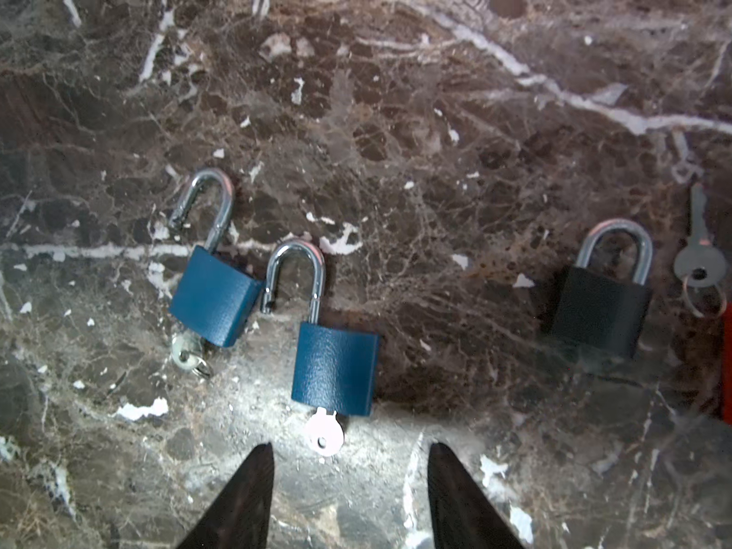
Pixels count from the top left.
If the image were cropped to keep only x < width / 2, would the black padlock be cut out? yes
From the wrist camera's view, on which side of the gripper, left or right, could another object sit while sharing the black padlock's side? right
